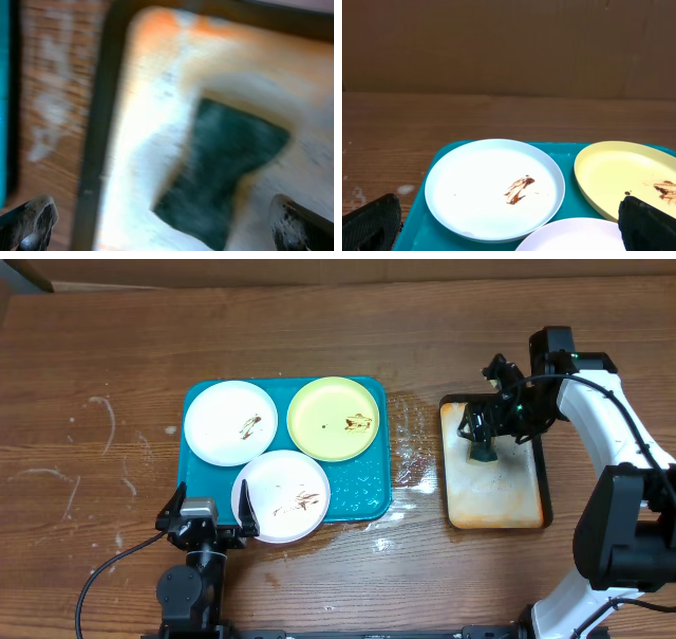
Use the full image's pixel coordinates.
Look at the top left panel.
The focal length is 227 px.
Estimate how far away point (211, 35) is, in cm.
13.2
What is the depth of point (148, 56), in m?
0.15
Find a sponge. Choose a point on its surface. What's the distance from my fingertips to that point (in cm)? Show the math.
Where the fingertips would meet: at (160, 207), depth: about 9.5 cm
Sponge: at (225, 171), depth: about 13.9 cm
Ahead = object depth - fingertip depth = 13.9 - 9.5 = 4.4 cm
Right of the fingertips: about 4.0 cm
Down from the fingertips: about -0.6 cm
Straight-line distance = sqrt(ahead^2 + right^2 + down^2) = sqrt(4.4^2 + 4.0^2 + (-0.6)^2) = 6.0 cm
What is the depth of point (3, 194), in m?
0.23
